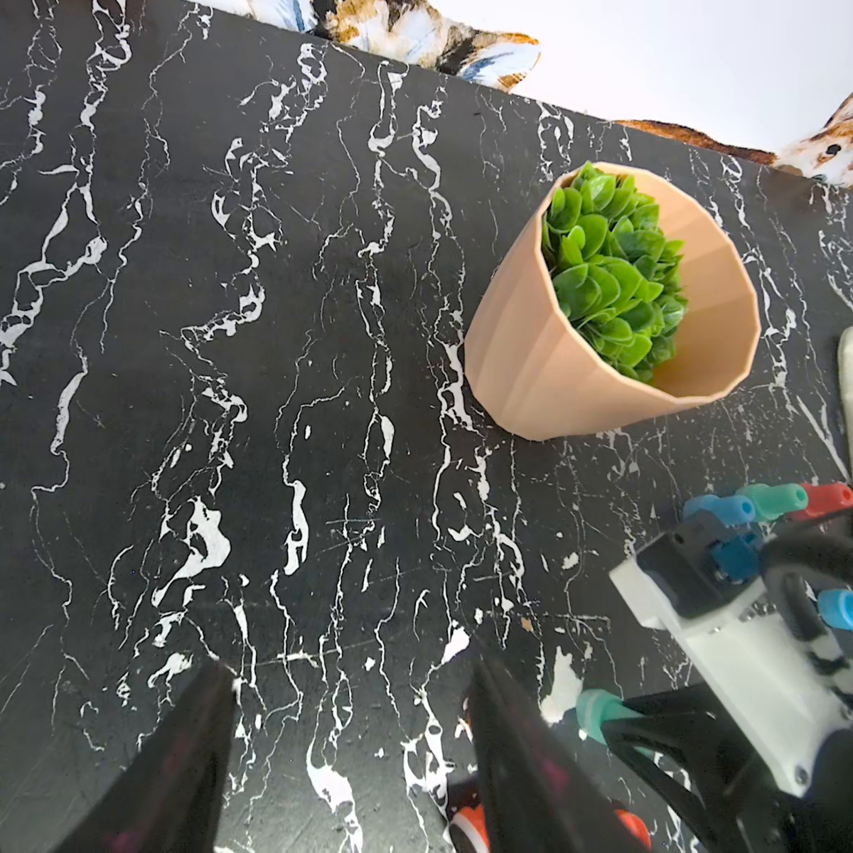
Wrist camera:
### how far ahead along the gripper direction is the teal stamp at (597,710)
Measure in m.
0.113 m

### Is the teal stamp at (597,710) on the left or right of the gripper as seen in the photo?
Right

